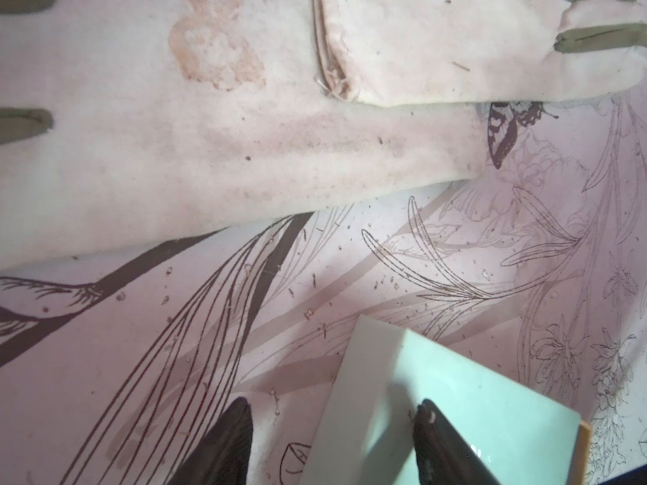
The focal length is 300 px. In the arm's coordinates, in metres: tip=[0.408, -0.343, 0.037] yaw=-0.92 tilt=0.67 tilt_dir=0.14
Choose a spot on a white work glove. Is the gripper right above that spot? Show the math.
White work glove: pixel (407, 46)
Going straight down, the gripper lands at: (310, 390)
Offset right in the image ≈ 0.039 m
Offset up in the image ≈ 0.137 m
Image right, in the arm's axes = (cos(yaw), sin(yaw)) = (cos(-0.92), sin(-0.92)) = (0.606, -0.796)
Image up, in the arm's axes = (-sin(yaw), cos(yaw)) = (0.796, 0.606)
Move = offset right × image right + offset up × image up = 0.039 × (0.606, -0.796) + 0.137 × (0.796, 0.606) = (0.133, 0.052) m
Goal = tip + move = (0.408, -0.343) + (0.133, 0.052) = (0.541, -0.291) m
Length of the move = √(0.133² + 0.052²) = 0.143 m
Lined up (within 0.02 m)? 0.143 ≥ 0.02, so no
